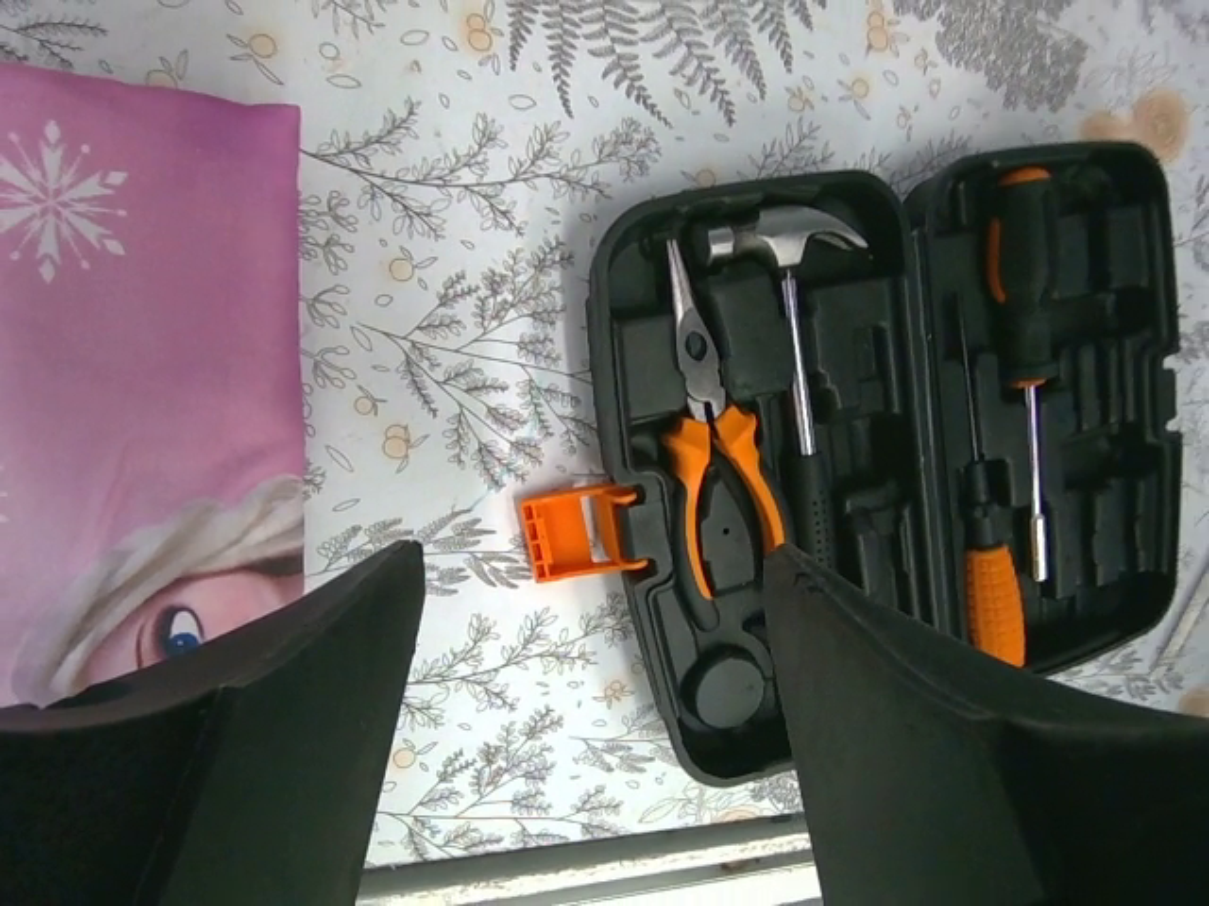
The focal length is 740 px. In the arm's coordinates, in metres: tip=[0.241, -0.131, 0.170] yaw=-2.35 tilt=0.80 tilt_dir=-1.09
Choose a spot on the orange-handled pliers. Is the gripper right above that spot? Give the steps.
Orange-handled pliers: at (711, 423)
Spot straight below the gripper: (479, 460)
Error right in the image ≈ 0.094 m
Error up in the image ≈ 0.014 m
Image right, in the arm's axes = (cos(yaw), sin(yaw)) = (cos(-2.35), sin(-2.35)) = (-0.703, -0.711)
Image up, in the arm's axes = (-sin(yaw), cos(yaw)) = (0.711, -0.703)
Move = error right × image right + error up × image up = 0.094 × (-0.703, -0.711) + 0.014 × (0.711, -0.703) = (-0.056, -0.077) m
New position = tip + move = (0.241, -0.131) + (-0.056, -0.077) = (0.185, -0.208) m
Length of the move = √((-0.056)² + (-0.077)²) = 0.095 m
Lined up (within 0.02 m)? 0.095 ≥ 0.02, so no
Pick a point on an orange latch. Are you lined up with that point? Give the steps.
Orange latch: at (556, 520)
Spot straight below the gripper: (479, 460)
Error right in the image ≈ 0.030 m
Error up in the image ≈ -0.026 m
Image right, in the arm's axes = (cos(yaw), sin(yaw)) = (cos(-2.35), sin(-2.35)) = (-0.703, -0.711)
Image up, in the arm's axes = (-sin(yaw), cos(yaw)) = (0.711, -0.703)
Move = error right × image right + error up × image up = 0.030 × (-0.703, -0.711) + (-0.026) × (0.711, -0.703) = (-0.040, -0.003) m
New position = tip + move = (0.241, -0.131) + (-0.040, -0.003) = (0.201, -0.134) m
Length of the move = √((-0.040)² + (-0.003)²) = 0.040 m
Lined up (within 0.02 m)? 0.040 ≥ 0.02, so no
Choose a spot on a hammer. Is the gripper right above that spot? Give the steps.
Hammer: at (779, 236)
Spot straight below the gripper: (479, 460)
Error right in the image ≈ 0.121 m
Error up in the image ≈ 0.091 m
Image right, in the arm's axes = (cos(yaw), sin(yaw)) = (cos(-2.35), sin(-2.35)) = (-0.703, -0.711)
Image up, in the arm's axes = (-sin(yaw), cos(yaw)) = (0.711, -0.703)
Move = error right × image right + error up × image up = 0.121 × (-0.703, -0.711) + 0.091 × (0.711, -0.703) = (-0.020, -0.150) m
New position = tip + move = (0.241, -0.131) + (-0.020, -0.150) = (0.221, -0.281) m
Length of the move = √((-0.020)² + (-0.150)²) = 0.151 m
Lined up (within 0.02 m)? 0.151 ≥ 0.02, so no
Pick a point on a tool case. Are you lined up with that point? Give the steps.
Tool case: at (879, 306)
Spot straight below the gripper: (479, 460)
Error right in the image ≈ 0.170 m
Error up in the image ≈ 0.064 m
Image right, in the arm's axes = (cos(yaw), sin(yaw)) = (cos(-2.35), sin(-2.35)) = (-0.703, -0.711)
Image up, in the arm's axes = (-sin(yaw), cos(yaw)) = (0.711, -0.703)
Move = error right × image right + error up × image up = 0.170 × (-0.703, -0.711) + 0.064 × (0.711, -0.703) = (-0.074, -0.166) m
New position = tip + move = (0.241, -0.131) + (-0.074, -0.166) = (0.167, -0.297) m
Length of the move = √((-0.074)² + (-0.166)²) = 0.182 m
Lined up (within 0.02 m)? 0.182 ≥ 0.02, so no
